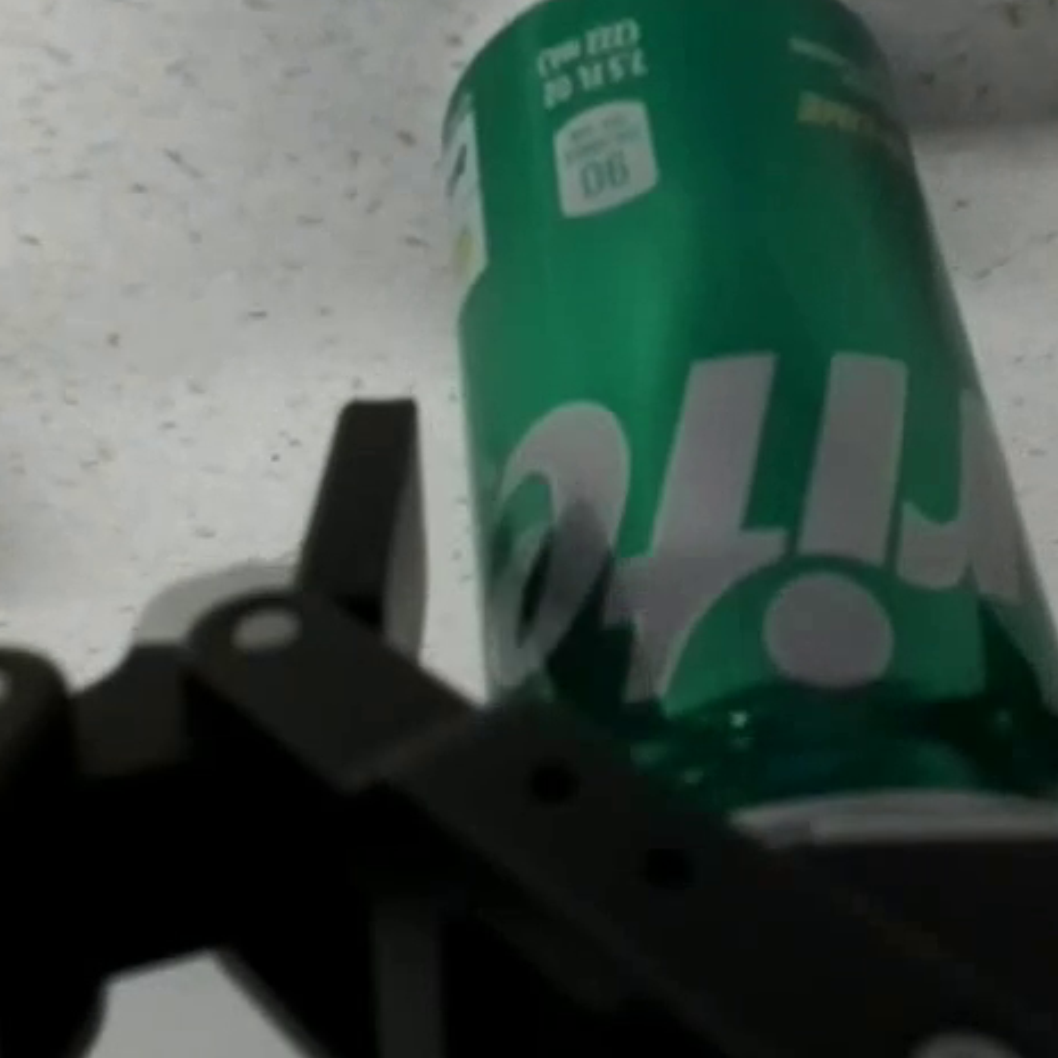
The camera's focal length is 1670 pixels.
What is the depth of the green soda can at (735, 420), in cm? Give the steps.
True span: about 5.4 cm
Opposite edges: (474, 499), (973, 350)
Span in pixels = sqrt((973 - 474)^2 + (499 - 350)^2) = 521 px
Depth = focal length * true span / span in pixels = 1670 * 5.4 / 521 = 17.3 cm
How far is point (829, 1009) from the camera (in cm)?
7.3
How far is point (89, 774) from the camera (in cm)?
11.0
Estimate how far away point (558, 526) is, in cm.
15.7
